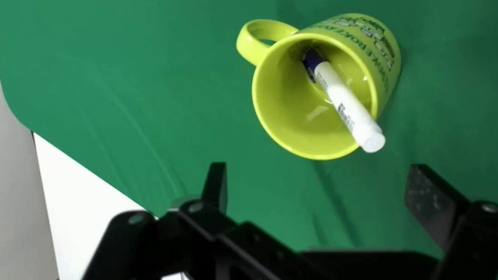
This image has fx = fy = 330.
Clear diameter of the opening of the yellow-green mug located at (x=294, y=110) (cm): 8
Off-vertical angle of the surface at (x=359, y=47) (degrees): 2
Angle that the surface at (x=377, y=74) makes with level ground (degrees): 88
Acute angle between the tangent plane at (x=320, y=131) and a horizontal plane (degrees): 82
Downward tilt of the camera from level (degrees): 49
